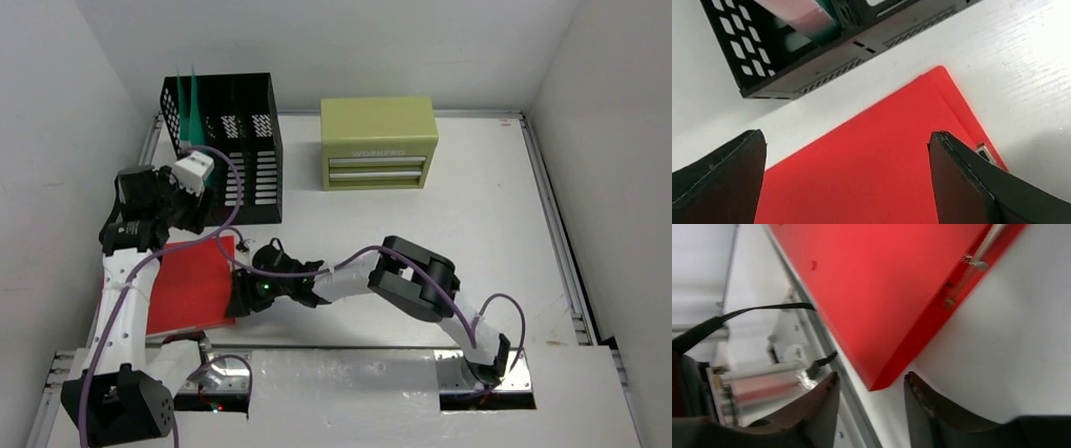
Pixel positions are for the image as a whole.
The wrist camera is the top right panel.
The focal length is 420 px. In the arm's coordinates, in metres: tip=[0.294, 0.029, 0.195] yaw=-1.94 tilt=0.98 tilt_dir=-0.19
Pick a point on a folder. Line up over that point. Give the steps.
Folder: at (859, 207)
Going straight down, the gripper lands at: (916, 130)
Offset right in the image ≈ -0.049 m
Offset up in the image ≈ -0.063 m
Image right, in the arm's axes = (cos(yaw), sin(yaw)) = (cos(-1.94), sin(-1.94)) = (-0.361, -0.933)
Image up, in the arm's axes = (-sin(yaw), cos(yaw)) = (0.933, -0.361)
Move = offset right · image right + offset up · image up = -0.049 · (-0.361, -0.933) + (-0.063) · (0.933, -0.361) = (-0.041, 0.068) m
Goal = tip + move = (0.294, 0.029) + (-0.041, 0.068) = (0.253, 0.097) m
Length of the move = √((-0.041)² + 0.068²) = 0.079 m
Lined up before the move (within 0.02 m)? 0.079 ≥ 0.02, so no
